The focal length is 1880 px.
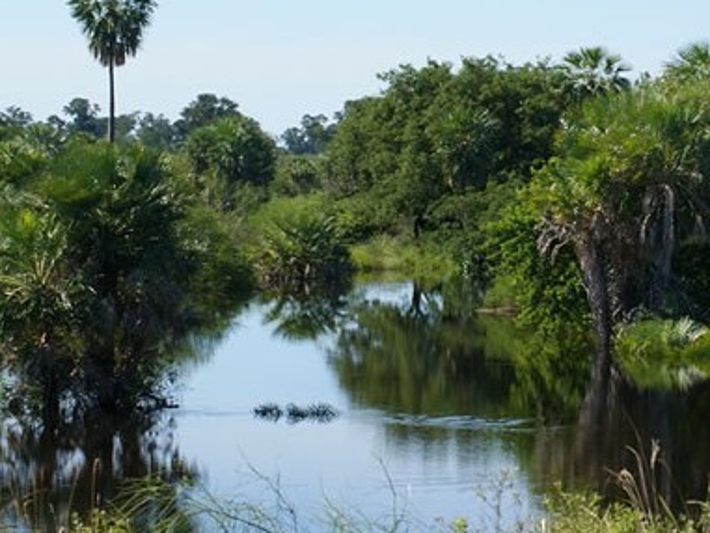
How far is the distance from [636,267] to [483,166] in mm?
24568

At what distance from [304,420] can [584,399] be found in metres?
7.00

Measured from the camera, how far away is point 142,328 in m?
37.5

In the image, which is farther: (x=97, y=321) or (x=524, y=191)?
(x=524, y=191)

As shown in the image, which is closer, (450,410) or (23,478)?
(23,478)

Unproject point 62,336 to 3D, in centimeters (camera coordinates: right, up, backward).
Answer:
(-547, -131, -3604)

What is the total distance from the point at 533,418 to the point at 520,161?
125 feet

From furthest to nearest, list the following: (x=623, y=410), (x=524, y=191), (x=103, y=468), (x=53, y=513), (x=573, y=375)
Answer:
(x=524, y=191), (x=573, y=375), (x=623, y=410), (x=103, y=468), (x=53, y=513)

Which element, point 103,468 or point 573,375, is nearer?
point 103,468

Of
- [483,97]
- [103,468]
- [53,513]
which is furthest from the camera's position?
[483,97]

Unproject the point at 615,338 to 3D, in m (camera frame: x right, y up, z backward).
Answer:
(7.16, -1.98, -51.32)

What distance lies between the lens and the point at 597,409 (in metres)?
39.9

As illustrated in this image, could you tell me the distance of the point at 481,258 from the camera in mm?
73863

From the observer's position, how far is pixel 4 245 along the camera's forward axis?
118ft

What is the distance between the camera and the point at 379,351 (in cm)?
5234

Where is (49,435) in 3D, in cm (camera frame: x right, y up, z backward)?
(-554, -307, -3501)

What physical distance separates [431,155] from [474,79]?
12.0 feet

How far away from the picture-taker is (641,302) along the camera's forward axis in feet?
172

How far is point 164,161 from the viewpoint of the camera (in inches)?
1569

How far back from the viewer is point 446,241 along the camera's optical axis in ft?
248

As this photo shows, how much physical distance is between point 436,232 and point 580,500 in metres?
68.6

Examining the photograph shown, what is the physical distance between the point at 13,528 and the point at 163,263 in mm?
13638

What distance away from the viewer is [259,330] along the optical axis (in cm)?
5904
